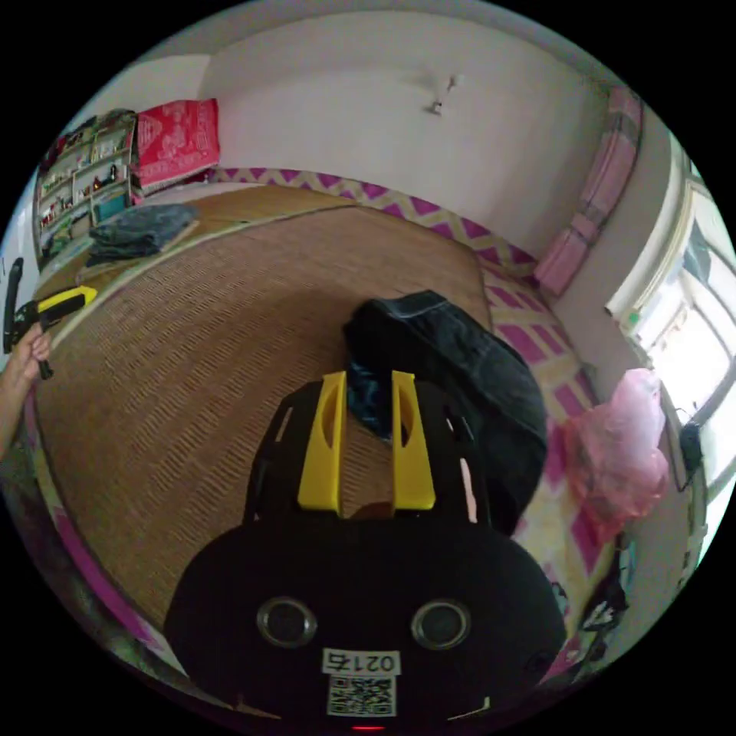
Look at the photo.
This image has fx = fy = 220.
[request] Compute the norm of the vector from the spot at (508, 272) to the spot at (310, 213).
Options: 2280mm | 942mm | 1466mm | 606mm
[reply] 1466mm
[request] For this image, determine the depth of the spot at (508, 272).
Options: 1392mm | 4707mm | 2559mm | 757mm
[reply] 1392mm
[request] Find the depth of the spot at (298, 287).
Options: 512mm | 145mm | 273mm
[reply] 512mm
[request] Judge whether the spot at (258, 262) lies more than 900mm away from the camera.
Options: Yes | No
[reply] No
